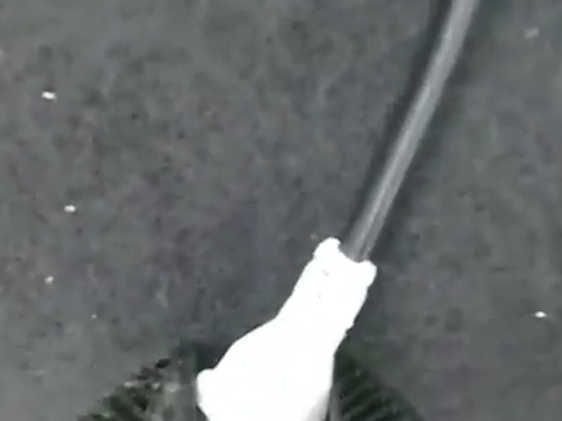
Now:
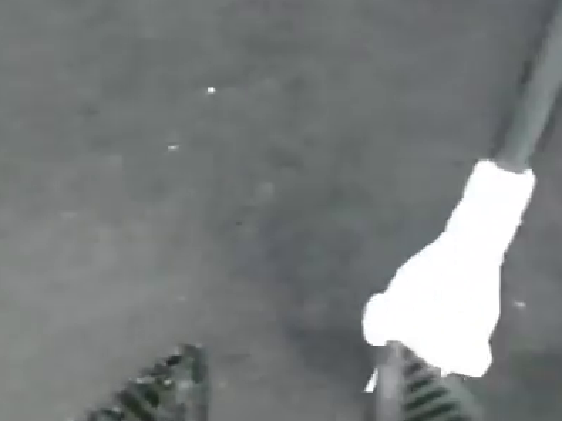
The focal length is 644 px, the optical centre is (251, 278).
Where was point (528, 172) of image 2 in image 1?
moved
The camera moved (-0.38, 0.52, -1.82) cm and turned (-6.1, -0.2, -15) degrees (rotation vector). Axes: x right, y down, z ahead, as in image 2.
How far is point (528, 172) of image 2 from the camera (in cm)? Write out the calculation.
Match in image 1: it moved, so can't triangulate
Depth ~ 11.6 cm
